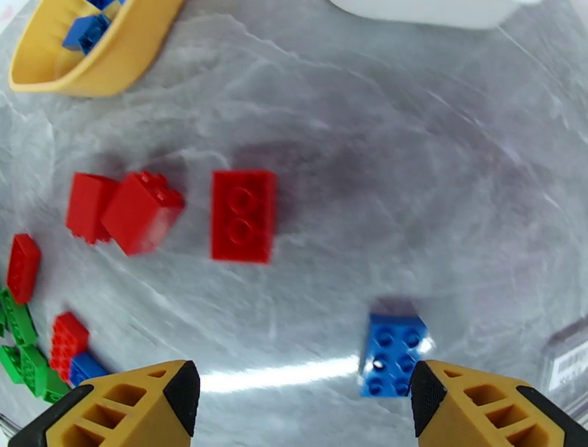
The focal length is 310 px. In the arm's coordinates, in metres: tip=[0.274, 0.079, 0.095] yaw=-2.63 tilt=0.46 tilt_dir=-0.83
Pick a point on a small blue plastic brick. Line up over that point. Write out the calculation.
Small blue plastic brick: at (395, 337)
Going straight down, the gripper lands at: (322, 305)
Gap right in the picture: about 0.041 m
Gap up in the picture: about -0.014 m
Picture right, in the arm's axes = (cos(yaw), sin(yaw)) = (cos(-2.63), sin(-2.63)) = (-0.872, -0.490)
Picture up, in the arm's axes = (-sin(yaw), cos(yaw)) = (0.490, -0.872)
Move = gap right * picture right + gap up * picture up = 0.041 * (-0.872, -0.490) + (-0.014) * (0.490, -0.872) = (-0.043, -0.008) m
Goal = tip + move = (0.274, 0.079) + (-0.043, -0.008) = (0.231, 0.071) m
Distance to move = sqrt((-0.043)^2 + (-0.008)^2) = 0.044 m
Lined up before the move (within 0.02 m)? 0.044 >= 0.02, so no
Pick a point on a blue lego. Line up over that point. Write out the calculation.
Blue lego: at (87, 30)
Going straight down, the gripper lands at: (322, 305)
Gap right in the picture: about -0.193 m
Gap up in the picture: about 0.216 m
Picture right, in the arm's axes = (cos(yaw), sin(yaw)) = (cos(-2.63), sin(-2.63)) = (-0.872, -0.490)
Picture up, in the arm's axes = (-sin(yaw), cos(yaw)) = (0.490, -0.872)
Move = gap right * picture right + gap up * picture up = -0.193 * (-0.872, -0.490) + 0.216 * (0.490, -0.872) = (0.274, -0.094) m
Goal = tip + move = (0.274, 0.079) + (0.274, -0.094) = (0.548, -0.015) m
Distance to move = sqrt(0.274^2 + (-0.094)^2) = 0.290 m
Lined up before the move (within 0.02 m)? 0.290 >= 0.02, so no
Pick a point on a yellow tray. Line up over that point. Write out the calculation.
Yellow tray: at (135, 29)
Going straight down, the gripper lands at: (322, 305)
Gap right in the picture: about -0.107 m
Gap up in the picture: about 0.169 m
Picture right, in the arm's axes = (cos(yaw), sin(yaw)) = (cos(-2.63), sin(-2.63)) = (-0.872, -0.490)
Picture up, in the arm's axes = (-sin(yaw), cos(yaw)) = (0.490, -0.872)
Move = gap right * picture right + gap up * picture up = -0.107 * (-0.872, -0.490) + 0.169 * (0.490, -0.872) = (0.176, -0.095) m
Goal = tip + move = (0.274, 0.079) + (0.176, -0.095) = (0.450, -0.016) m
Distance to move = sqrt(0.176^2 + (-0.095)^2) = 0.200 m
Lined up before the move (within 0.02 m)? 0.200 >= 0.02, so no
